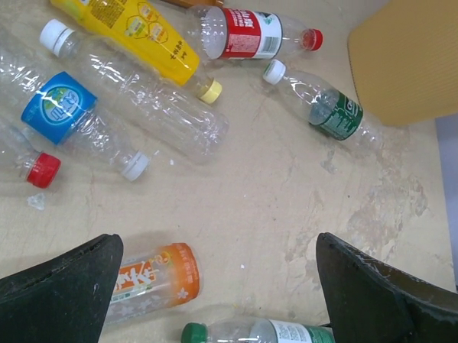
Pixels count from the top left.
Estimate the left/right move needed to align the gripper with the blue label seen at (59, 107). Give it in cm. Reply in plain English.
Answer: It comes to 15.1 cm to the left.
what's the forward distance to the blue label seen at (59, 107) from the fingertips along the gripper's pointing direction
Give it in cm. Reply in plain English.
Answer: About 17.1 cm along the axis.
